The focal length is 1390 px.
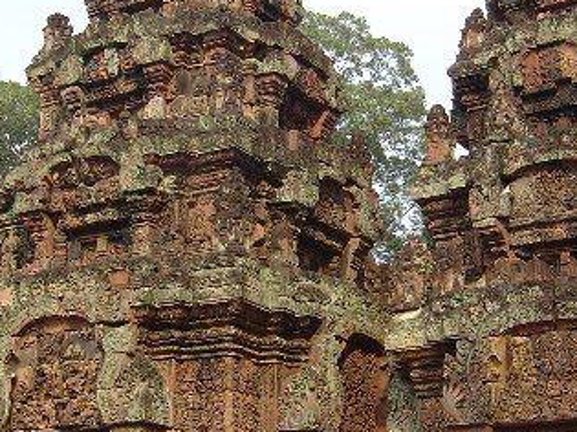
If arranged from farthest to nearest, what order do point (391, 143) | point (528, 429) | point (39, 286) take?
point (391, 143) → point (39, 286) → point (528, 429)

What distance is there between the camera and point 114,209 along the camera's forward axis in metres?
14.6

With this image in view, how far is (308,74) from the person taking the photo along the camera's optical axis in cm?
1616

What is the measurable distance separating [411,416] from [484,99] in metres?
3.18

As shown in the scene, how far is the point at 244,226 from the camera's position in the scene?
45.1ft

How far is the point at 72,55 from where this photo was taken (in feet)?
51.9

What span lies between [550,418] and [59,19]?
780cm

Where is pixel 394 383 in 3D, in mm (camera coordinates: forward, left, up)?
(13662, -1039, -1642)

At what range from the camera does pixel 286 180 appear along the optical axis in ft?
48.5

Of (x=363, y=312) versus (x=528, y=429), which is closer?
(x=528, y=429)

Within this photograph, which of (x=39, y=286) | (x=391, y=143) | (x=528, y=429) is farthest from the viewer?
(x=391, y=143)

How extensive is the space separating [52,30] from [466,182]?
5.88 meters

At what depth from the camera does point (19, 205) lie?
49.9 ft

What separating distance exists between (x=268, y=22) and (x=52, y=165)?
2.99m

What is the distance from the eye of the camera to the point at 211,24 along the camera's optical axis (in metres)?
15.0

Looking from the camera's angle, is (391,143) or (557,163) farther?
(391,143)

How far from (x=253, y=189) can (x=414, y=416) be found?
2917 mm

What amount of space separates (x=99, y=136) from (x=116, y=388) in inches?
118

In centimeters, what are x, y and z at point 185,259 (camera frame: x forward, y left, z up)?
(1357, 100, -42)

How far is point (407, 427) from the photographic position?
44.4ft

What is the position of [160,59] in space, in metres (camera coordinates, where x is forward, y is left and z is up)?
(15.04, 1.39, 1.69)

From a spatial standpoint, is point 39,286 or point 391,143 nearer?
point 39,286

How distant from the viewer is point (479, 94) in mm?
13865
